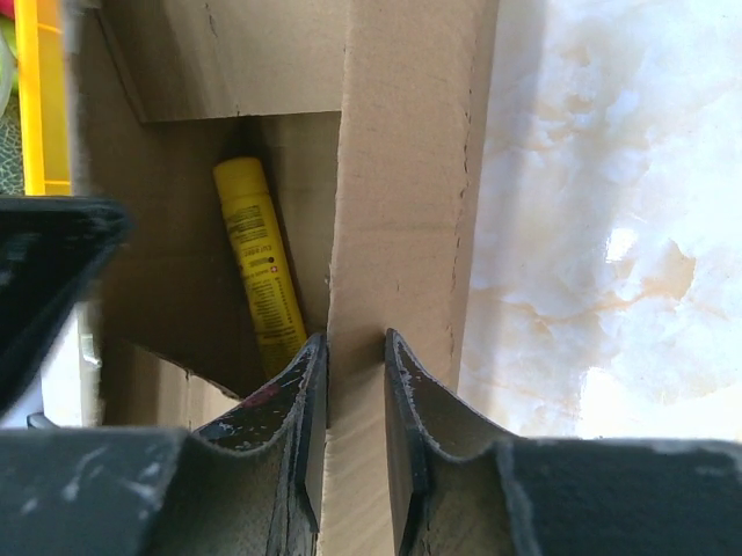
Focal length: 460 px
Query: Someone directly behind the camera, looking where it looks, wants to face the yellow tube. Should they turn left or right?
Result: Left
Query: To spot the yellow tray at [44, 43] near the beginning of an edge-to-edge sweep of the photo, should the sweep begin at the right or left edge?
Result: Left
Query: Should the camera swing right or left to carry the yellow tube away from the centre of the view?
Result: Right
